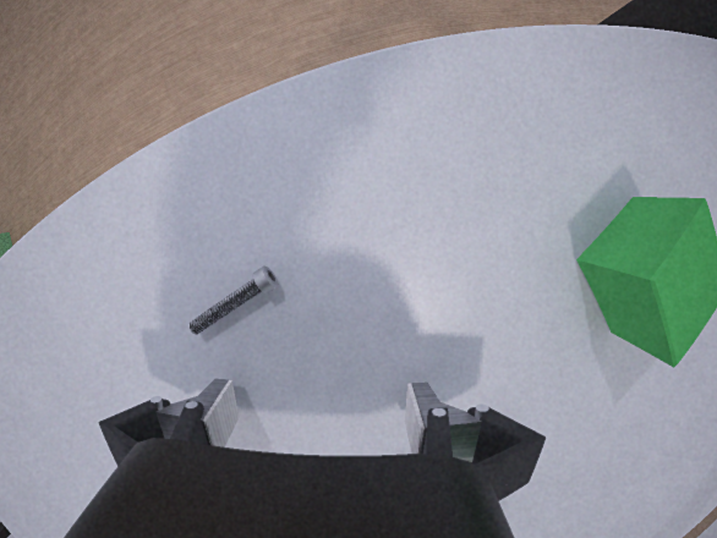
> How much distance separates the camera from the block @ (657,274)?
Estimated at 7.6 cm.
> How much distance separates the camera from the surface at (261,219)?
Estimated at 11.9 cm.
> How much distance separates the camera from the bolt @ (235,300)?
Estimated at 11.7 cm.
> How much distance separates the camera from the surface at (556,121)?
Estimated at 11.2 cm.
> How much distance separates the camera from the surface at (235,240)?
Estimated at 12.0 cm.
